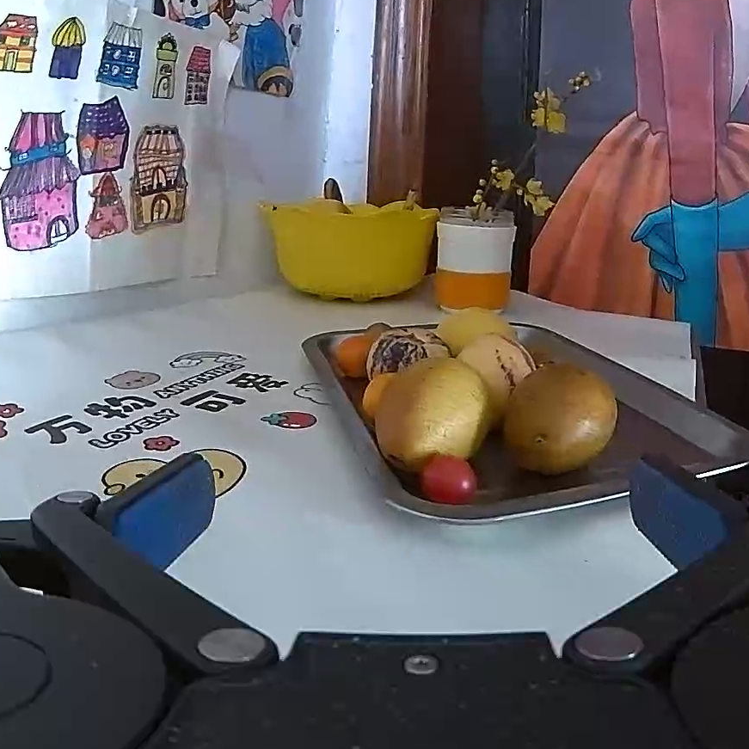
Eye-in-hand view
Is the brown round fruit at pixel (560, 416) narrow enough to fit between fingers that open to 7 centimetres?
Options: No | Yes

Yes

The metal tray at pixel (665, 424) is where the yellow bowl at pixel (364, 253) has to end up. Which way does it move, left or right?
Options: right | left

right

The metal tray at pixel (665, 424) is the target. Does the yellow bowl at pixel (364, 253) need to go farther from the camera or closer to it to reach it? Answer with one word.
Options: farther | closer

closer

Down or up: in the picture, where is the metal tray at pixel (665, 424) compared with the yellow bowl at pixel (364, 253)?
Options: up | down

down

